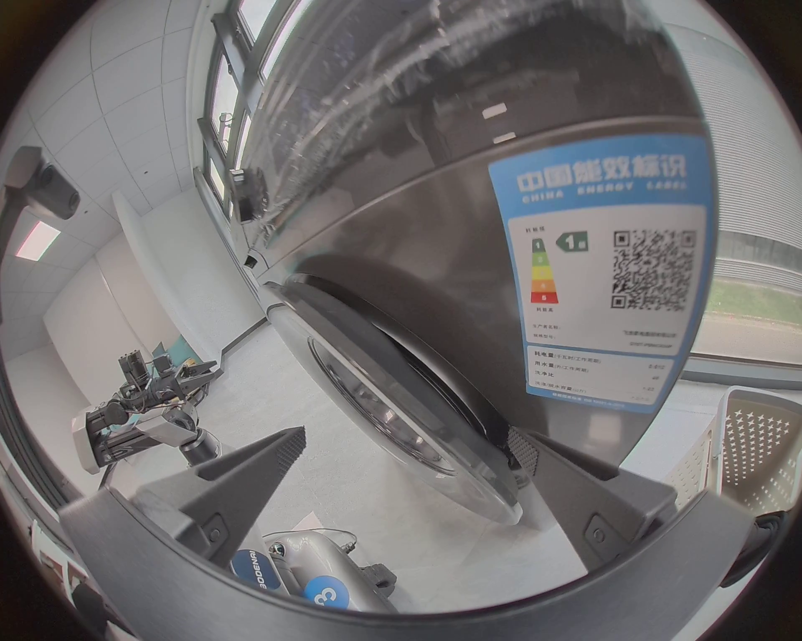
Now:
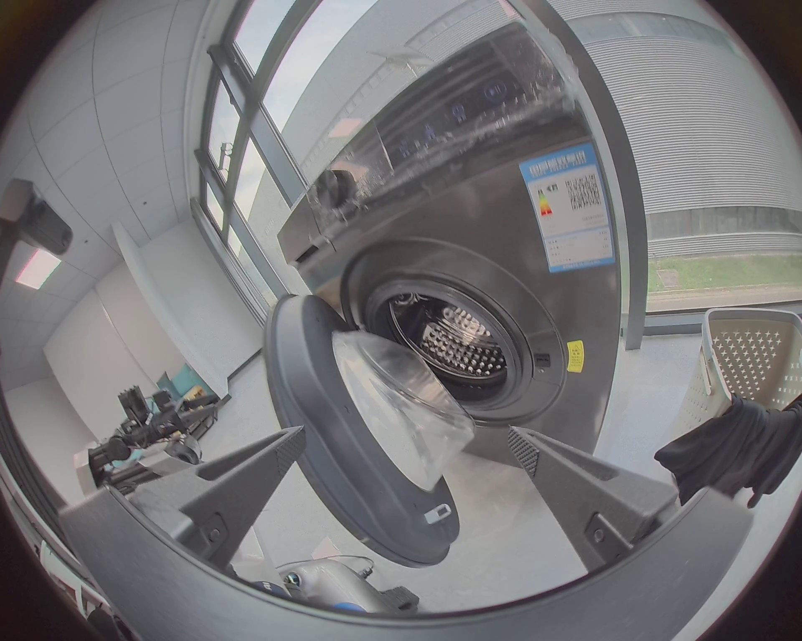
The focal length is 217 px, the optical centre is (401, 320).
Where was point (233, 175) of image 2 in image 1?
[233, 146]
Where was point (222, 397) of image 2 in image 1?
[214, 371]
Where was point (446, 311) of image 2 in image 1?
hidden
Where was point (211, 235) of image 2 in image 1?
[213, 206]
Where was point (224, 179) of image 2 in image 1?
[225, 150]
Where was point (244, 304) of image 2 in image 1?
[242, 278]
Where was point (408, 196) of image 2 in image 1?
[306, 224]
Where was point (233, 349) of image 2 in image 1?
[229, 322]
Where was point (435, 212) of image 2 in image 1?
[344, 256]
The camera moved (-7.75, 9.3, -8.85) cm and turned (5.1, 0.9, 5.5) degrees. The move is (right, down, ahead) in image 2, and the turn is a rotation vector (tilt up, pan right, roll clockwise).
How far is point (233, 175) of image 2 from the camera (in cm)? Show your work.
Match in image 1: (233, 146)
Lens distortion: too large to triangulate
Estimated depth ≈ 151.4 cm
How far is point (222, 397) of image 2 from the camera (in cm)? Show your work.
Match in image 1: (214, 371)
Lens distortion: too large to triangulate
Estimated depth ≈ 214.3 cm
